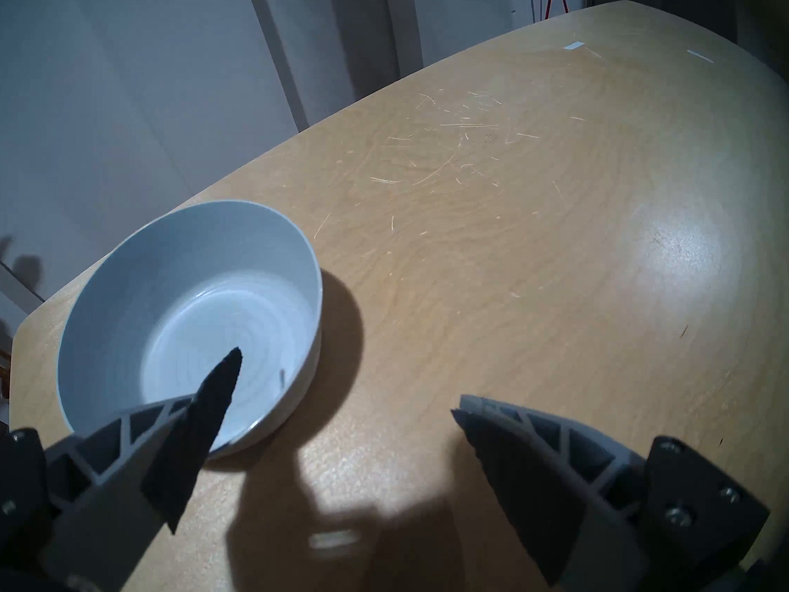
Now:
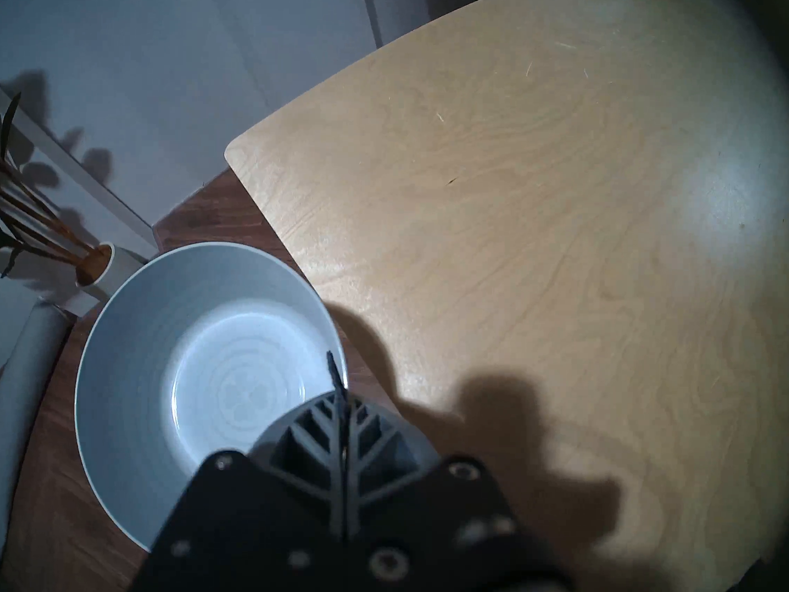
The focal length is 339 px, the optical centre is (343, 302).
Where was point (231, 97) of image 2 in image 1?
[164, 203]
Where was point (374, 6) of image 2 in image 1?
[304, 111]
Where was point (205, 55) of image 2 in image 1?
[134, 163]
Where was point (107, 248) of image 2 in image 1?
hidden
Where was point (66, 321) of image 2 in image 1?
out of view
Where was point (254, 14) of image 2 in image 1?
[177, 124]
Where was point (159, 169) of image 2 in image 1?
hidden
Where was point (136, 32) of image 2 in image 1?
[64, 141]
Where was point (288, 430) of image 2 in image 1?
on the gripper
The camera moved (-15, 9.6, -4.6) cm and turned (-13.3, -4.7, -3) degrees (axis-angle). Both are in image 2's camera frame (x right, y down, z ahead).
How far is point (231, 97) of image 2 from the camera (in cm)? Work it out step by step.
Same point in image 1: (164, 203)
Lens distortion: too large to triangulate
Estimated depth: about 136.5 cm
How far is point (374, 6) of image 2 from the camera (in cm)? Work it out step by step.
Same point in image 1: (304, 111)
Lens distortion: too large to triangulate
Estimated depth: about 136.9 cm
